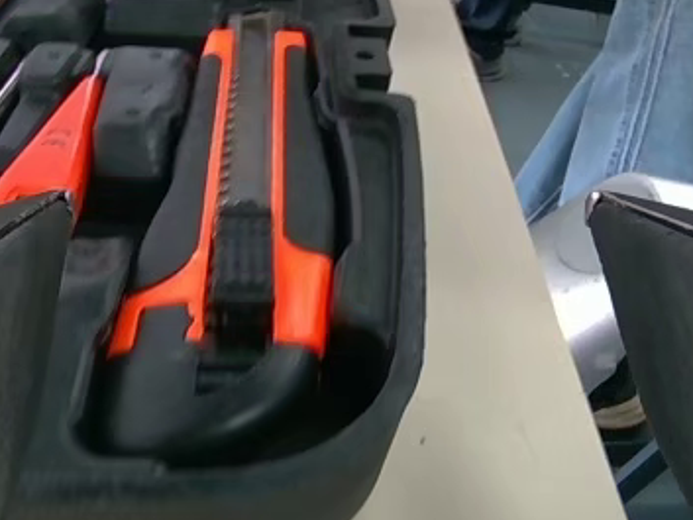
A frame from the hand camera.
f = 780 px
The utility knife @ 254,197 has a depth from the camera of 0.151 m.
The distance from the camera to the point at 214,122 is 0.173 m.
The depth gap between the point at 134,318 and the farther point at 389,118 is 0.040 m.
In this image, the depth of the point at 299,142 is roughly 0.170 m.
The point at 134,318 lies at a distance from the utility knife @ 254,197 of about 0.035 m.
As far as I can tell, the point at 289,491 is 0.106 m from the camera.
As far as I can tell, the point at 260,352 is 0.129 m from the camera.
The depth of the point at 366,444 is 0.112 m.
